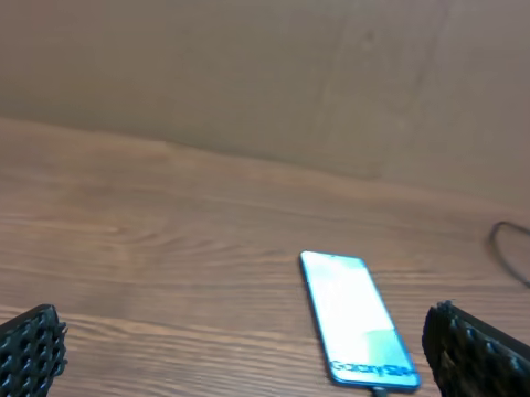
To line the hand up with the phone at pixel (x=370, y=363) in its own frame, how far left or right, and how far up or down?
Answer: Right by 10.8 cm, down by 17.4 cm
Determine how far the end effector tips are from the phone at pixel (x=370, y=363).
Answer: Approx. 24.3 cm
